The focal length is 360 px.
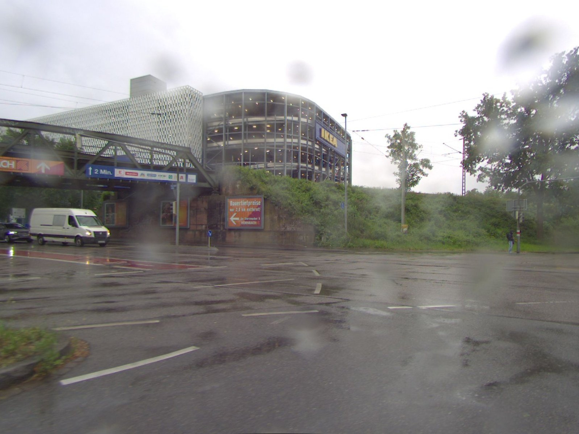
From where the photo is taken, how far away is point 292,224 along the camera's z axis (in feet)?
97.2

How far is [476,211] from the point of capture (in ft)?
151

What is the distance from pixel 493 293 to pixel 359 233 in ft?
67.8

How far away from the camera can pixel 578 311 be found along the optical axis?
6.71 meters

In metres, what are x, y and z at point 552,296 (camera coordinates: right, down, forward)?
(5.77, 1.69, 7.97)

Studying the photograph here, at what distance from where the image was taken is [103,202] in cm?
3896

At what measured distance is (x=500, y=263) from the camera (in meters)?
14.9

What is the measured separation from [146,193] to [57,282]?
16.0m

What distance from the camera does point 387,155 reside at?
128 ft

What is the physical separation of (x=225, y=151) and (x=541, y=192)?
58.3 meters

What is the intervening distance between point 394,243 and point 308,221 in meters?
7.00

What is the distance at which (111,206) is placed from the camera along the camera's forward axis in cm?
3843

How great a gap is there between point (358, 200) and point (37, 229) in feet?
87.5

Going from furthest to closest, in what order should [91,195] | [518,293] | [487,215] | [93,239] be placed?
[91,195], [487,215], [93,239], [518,293]

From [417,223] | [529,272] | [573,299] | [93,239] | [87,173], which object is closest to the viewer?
[573,299]

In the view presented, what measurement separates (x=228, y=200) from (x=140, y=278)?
22285mm

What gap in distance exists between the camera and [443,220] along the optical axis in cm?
3800

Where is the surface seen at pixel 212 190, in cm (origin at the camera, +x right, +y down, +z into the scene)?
(-727, -239, 3369)

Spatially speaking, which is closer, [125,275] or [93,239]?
[125,275]

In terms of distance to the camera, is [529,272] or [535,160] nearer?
[529,272]

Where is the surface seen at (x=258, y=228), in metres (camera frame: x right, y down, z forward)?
(-2.67, 0.91, 30.89)

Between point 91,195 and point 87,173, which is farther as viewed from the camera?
point 91,195

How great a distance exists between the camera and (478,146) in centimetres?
4359
